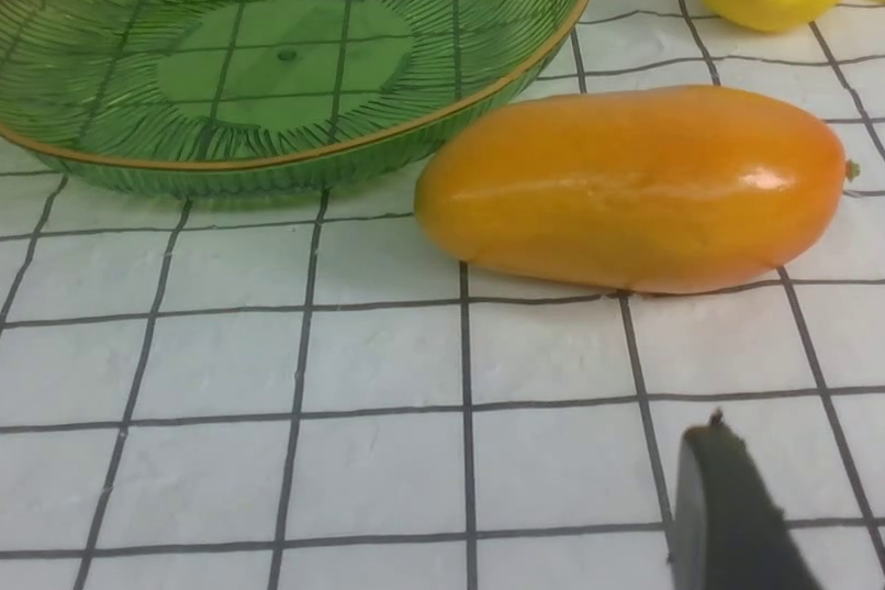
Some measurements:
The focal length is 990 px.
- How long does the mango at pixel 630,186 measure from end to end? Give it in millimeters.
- I'd say 118 mm.
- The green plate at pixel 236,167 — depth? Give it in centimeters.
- Around 30.1 cm.
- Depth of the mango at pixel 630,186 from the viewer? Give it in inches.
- Around 10.4 in.
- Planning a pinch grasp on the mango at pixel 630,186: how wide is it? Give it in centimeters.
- Something like 5.6 cm.
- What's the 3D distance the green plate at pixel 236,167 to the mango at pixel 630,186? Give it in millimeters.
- About 118 mm apart.
